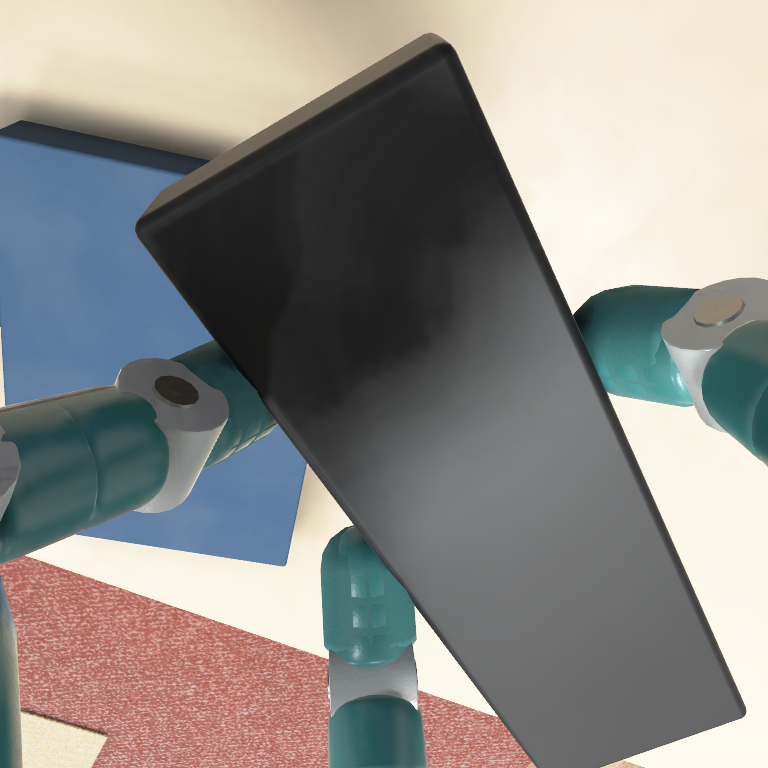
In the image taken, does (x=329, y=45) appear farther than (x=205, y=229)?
Yes

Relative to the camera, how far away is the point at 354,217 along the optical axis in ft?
0.33

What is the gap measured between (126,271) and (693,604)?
26.1cm

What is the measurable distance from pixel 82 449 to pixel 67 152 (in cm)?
24.6

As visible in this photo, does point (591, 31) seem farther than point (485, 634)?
Yes

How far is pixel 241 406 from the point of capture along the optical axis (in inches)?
4.31

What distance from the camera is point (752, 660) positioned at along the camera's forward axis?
0.49 m

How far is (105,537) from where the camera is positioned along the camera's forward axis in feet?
1.29

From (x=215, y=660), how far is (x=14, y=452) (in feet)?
4.45

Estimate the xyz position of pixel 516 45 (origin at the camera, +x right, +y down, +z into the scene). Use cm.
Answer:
(5.5, -14.0, 29.6)

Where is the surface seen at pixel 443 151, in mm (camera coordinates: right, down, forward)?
(8, -31, 96)

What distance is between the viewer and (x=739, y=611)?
46.7cm

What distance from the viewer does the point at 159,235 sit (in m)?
0.10

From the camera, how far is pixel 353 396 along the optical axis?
4.50 inches

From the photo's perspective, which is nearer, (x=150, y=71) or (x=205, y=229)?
(x=205, y=229)

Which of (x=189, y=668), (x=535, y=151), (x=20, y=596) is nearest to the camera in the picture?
(x=535, y=151)

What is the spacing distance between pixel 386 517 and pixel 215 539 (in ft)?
0.95

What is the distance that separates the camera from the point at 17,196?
0.30 metres

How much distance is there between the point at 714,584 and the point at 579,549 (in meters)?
0.38

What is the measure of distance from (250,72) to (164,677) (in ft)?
4.21

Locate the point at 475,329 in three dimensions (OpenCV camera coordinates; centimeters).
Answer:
(1.4, -0.8, 11.0)

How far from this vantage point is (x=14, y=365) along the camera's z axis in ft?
1.11

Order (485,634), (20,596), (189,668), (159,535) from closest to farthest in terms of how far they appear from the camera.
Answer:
1. (485,634)
2. (159,535)
3. (20,596)
4. (189,668)
